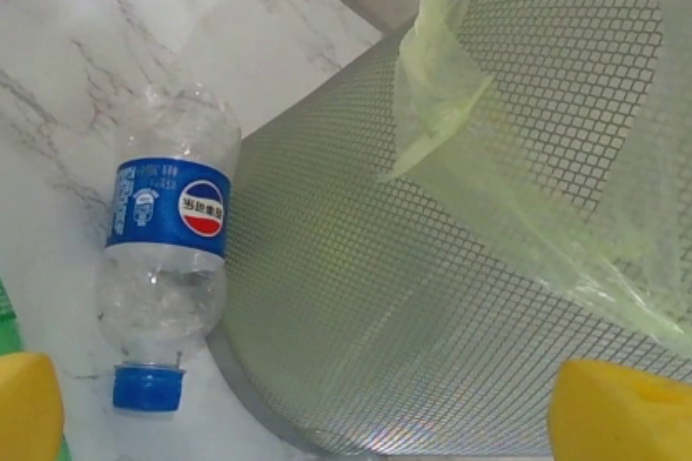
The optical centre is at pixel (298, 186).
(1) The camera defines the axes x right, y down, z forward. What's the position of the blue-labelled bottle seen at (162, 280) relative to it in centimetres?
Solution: -6.2, 4.2, 29.6
